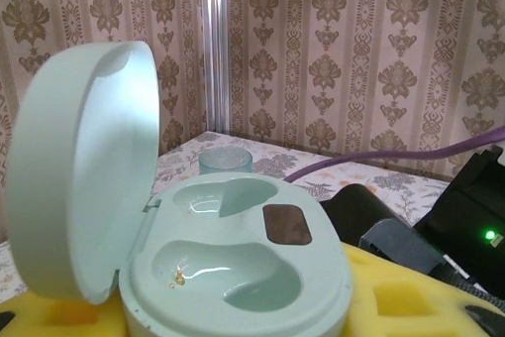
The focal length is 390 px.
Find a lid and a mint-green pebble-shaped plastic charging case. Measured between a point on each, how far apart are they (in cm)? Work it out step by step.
Lid: pixel (81, 101), depth ≈ 5.0 cm
Mint-green pebble-shaped plastic charging case: pixel (229, 268), depth ≈ 6.9 cm
Difference in the image plane ≈ 3.4 cm
Depth difference = 6.9 − 5.0 = 1.9 cm
Straight-line distance = √(difference in the image plane² + depth difference²) = √(3.4² + 1.9²) = 3.9 cm
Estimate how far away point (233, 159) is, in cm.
56.9
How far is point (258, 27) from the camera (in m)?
0.837
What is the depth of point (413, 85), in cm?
70.7
